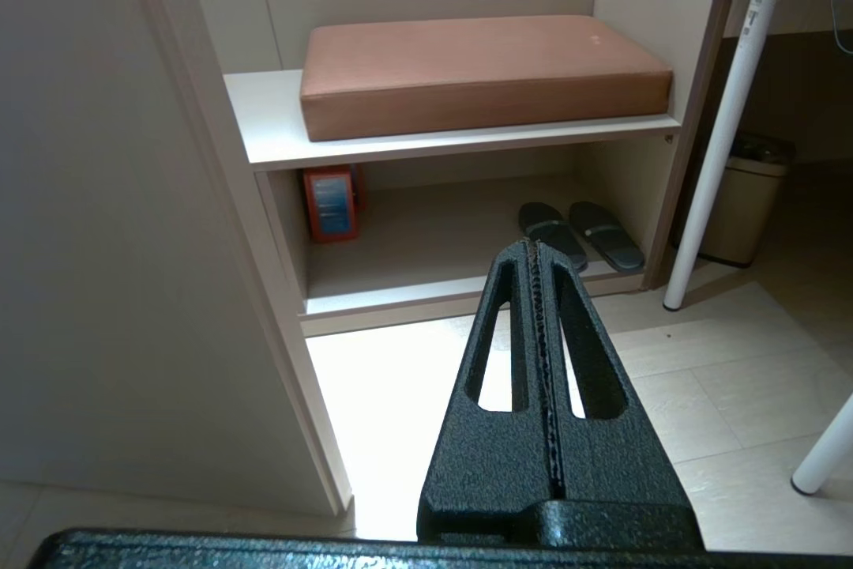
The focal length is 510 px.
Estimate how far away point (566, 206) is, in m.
1.437
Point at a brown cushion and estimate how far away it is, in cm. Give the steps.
Location: (403, 77)
Edges: (301, 85), (654, 57)
Size in the image = √((654 − 301)² + (85 − 57)²) = 354 px
Physical size ≈ 68.6 cm
Depth = focal length × physical size / size in the image = 510 × 68.6 / 354 = 98.8 cm
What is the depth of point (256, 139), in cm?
93.9
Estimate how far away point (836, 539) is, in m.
0.817
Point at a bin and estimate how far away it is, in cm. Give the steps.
Location: (760, 156)
Edges: (725, 263), (767, 137)
Size in the image = √((767 − 725)² + (263 − 137)²) = 133 px
Physical size ≈ 33.0 cm
Depth = focal length × physical size / size in the image = 510 × 33.0 / 133 = 126.5 cm
